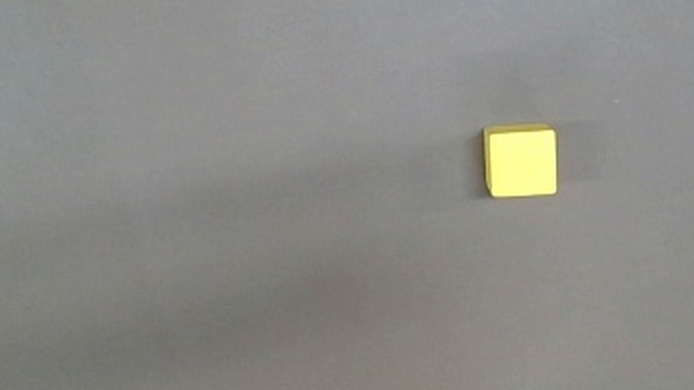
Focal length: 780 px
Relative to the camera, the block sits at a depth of 58.9 centimetres.
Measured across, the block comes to 5.6 centimetres.
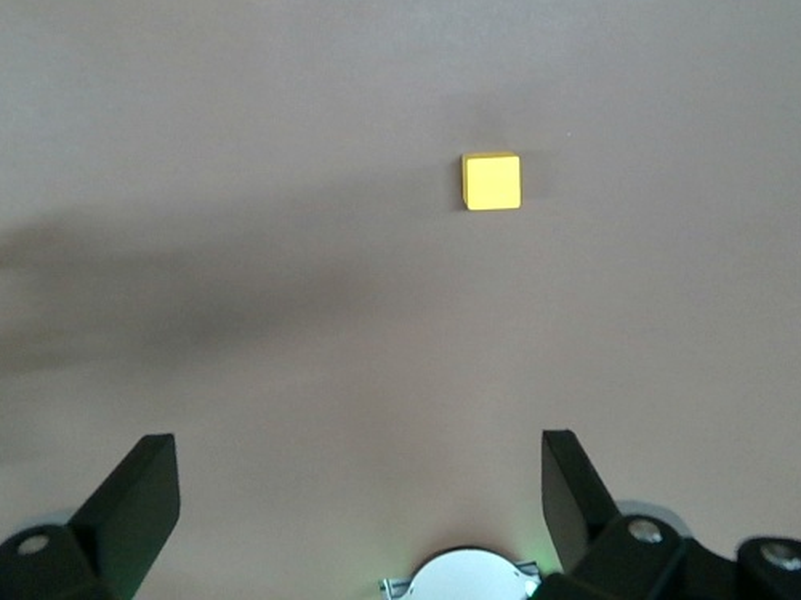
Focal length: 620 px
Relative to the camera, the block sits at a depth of 58.7 centimetres.
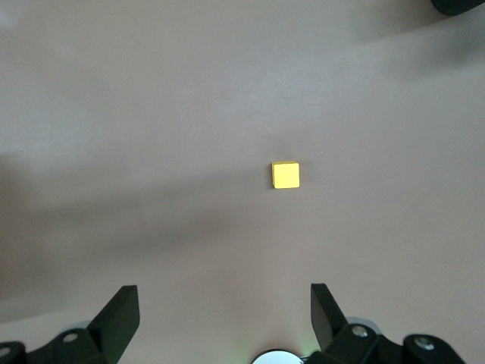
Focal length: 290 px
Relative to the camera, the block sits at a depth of 58.9 centimetres.
